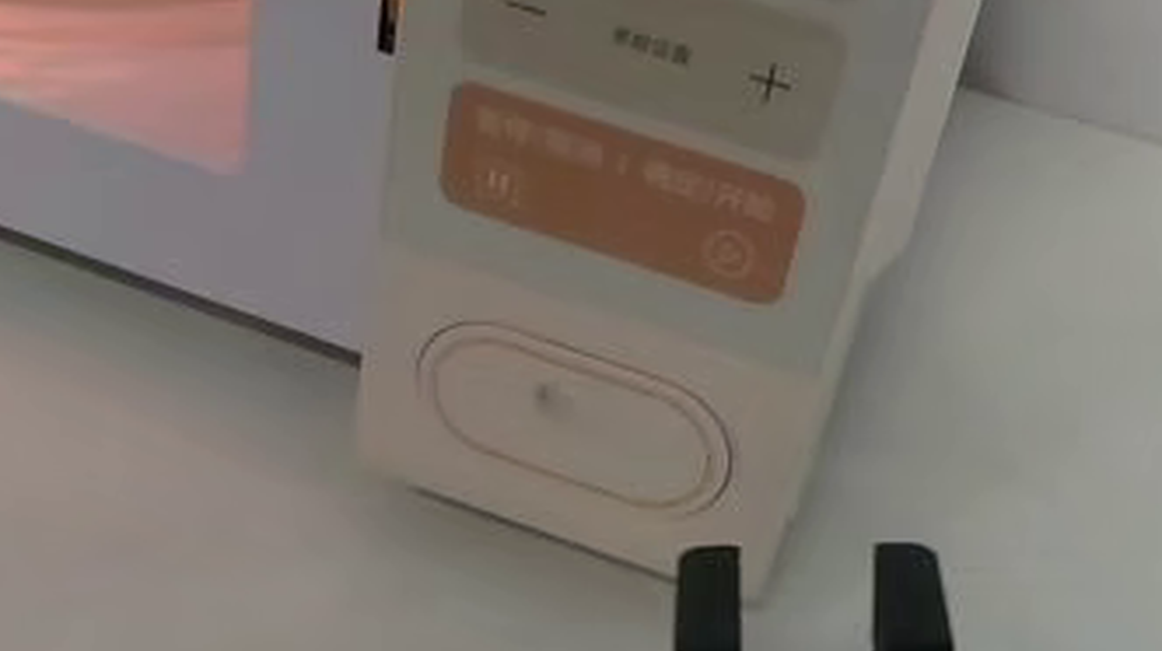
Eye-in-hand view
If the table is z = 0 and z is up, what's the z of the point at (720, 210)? 9.0 cm
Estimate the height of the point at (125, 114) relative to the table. 5.1 cm
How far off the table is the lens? 19.5 cm
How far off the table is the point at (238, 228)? 4.1 cm
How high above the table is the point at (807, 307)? 7.7 cm
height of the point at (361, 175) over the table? 6.9 cm
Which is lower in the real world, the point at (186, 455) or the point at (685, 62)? the point at (186, 455)
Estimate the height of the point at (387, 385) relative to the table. 3.4 cm
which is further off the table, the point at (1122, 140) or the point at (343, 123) the point at (343, 123)
